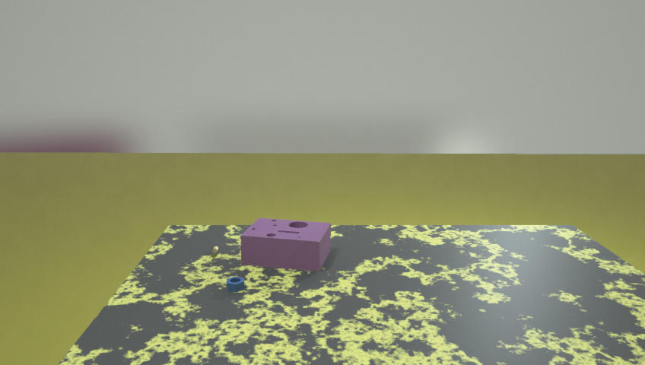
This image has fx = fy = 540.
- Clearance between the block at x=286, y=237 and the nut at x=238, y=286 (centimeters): 10 centimeters
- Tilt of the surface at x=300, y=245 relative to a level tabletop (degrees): 90 deg
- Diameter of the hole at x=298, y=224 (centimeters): 4 centimeters
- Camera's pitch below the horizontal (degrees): 14 deg
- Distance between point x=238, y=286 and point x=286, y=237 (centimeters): 16 centimeters
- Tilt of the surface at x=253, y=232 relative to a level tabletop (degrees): 0 deg
